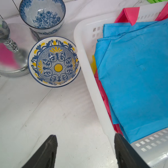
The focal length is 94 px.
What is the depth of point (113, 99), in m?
0.187
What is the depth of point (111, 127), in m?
0.143
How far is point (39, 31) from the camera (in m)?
0.248
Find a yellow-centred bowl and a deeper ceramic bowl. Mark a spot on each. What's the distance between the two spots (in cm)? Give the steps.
Yellow-centred bowl: pixel (54, 62), depth ≈ 26.3 cm
Deeper ceramic bowl: pixel (43, 15), depth ≈ 28.6 cm
Difference in the image plane ≈ 14.5 cm
Depth difference = 28.6 - 26.3 = 2.3 cm
Straight-line distance = sqrt(difference in the image plane^2 + depth difference^2) = sqrt(14.5^2 + 2.3^2) = 14.7 cm
